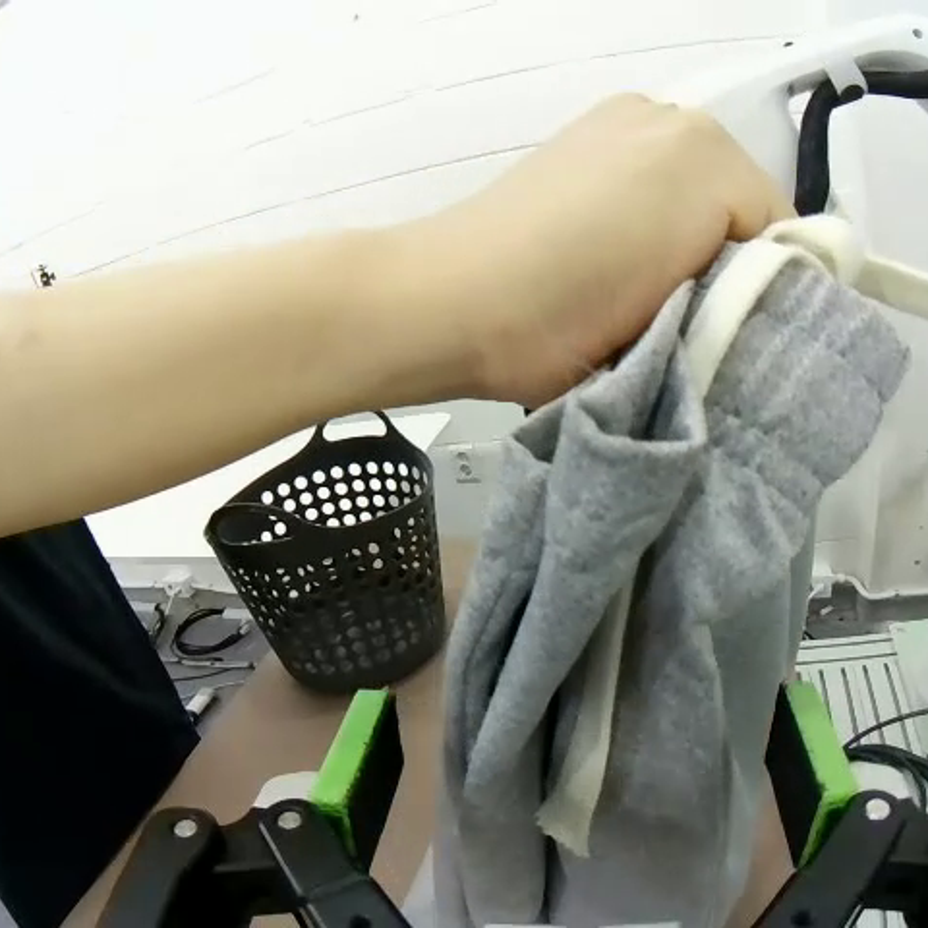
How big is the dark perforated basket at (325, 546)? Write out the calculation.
Actual size ≈ 21.4 cm
Opposite edges: (256, 617), (434, 506)
Size in the image = sqrt((434 - 256)^2 + (617 - 506)^2) = 210 px
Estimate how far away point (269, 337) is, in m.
0.168
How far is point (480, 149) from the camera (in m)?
1.653
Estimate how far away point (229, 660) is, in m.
2.285
